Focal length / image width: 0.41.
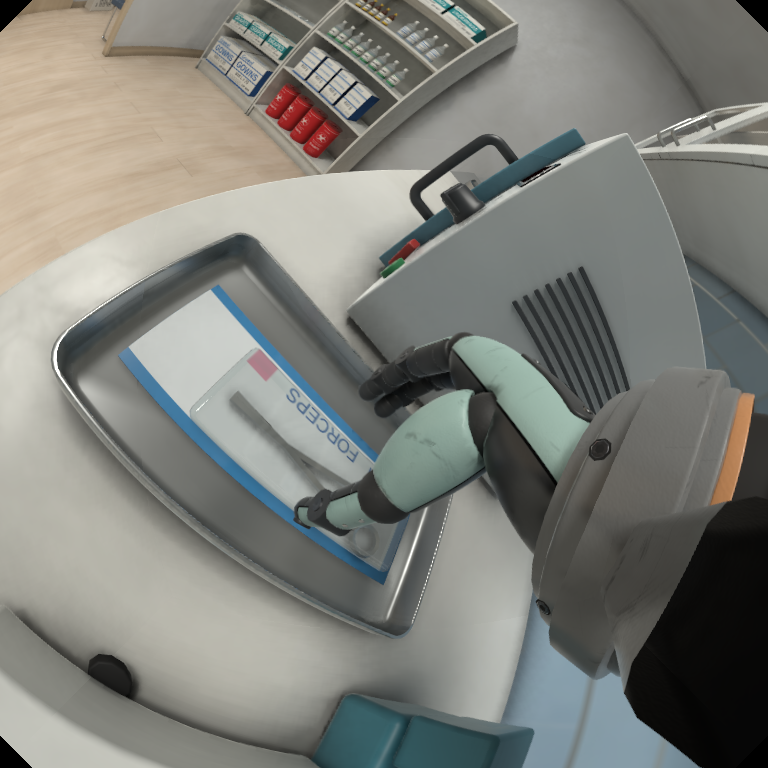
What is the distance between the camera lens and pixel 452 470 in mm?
76

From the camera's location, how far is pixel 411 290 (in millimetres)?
217

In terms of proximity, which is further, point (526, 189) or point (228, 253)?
point (228, 253)

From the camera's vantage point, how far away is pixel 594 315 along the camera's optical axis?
0.573 feet

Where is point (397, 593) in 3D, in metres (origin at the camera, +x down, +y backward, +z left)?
(0.146, -0.186, -0.009)

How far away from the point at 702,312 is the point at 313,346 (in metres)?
0.776

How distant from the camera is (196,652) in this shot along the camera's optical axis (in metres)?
0.092

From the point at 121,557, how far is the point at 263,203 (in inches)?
10.90

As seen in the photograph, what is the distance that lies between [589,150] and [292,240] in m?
0.234

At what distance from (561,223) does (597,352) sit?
0.312 ft

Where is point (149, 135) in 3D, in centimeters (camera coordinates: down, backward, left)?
(-133.6, -96.2, 126.1)

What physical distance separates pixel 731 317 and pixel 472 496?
2.168 ft

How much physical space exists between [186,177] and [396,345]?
164.4cm

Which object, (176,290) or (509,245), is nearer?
(176,290)

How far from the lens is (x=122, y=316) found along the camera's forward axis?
0.396 feet

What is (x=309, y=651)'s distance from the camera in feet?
0.430

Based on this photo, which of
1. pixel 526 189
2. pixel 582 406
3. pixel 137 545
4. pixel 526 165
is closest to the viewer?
pixel 582 406

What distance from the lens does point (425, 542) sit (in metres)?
0.213

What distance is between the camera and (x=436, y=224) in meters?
0.263

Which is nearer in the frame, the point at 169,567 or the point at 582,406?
the point at 582,406

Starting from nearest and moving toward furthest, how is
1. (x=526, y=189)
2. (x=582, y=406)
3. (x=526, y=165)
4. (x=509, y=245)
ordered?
(x=582, y=406)
(x=526, y=189)
(x=509, y=245)
(x=526, y=165)

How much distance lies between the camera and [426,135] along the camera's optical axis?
1.689 metres

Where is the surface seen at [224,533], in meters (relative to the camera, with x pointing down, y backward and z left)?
(0.074, -0.129, 0.079)
